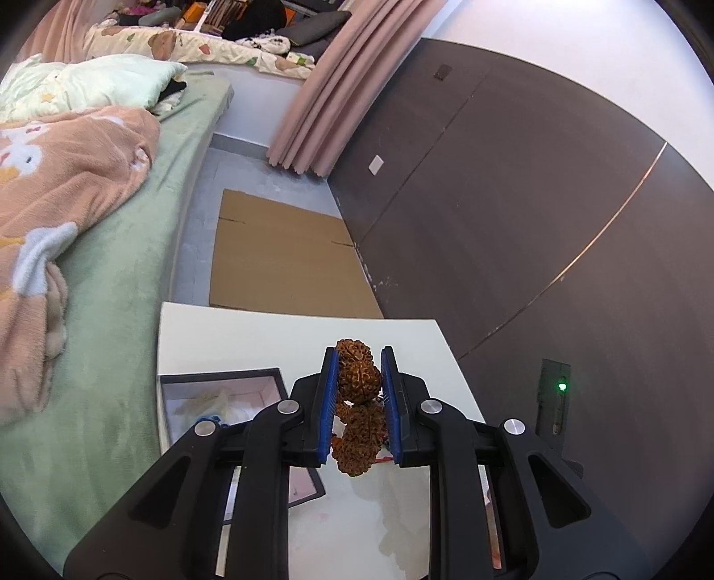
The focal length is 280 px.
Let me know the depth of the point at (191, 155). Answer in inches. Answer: roughly 18.7 inches
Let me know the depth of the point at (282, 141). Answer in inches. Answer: roughly 53.5 inches
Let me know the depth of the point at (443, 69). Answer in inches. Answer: roughly 38.9 inches
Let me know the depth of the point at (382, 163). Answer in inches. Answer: roughly 51.5 inches
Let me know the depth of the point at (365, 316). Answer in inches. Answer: roughly 43.8 inches
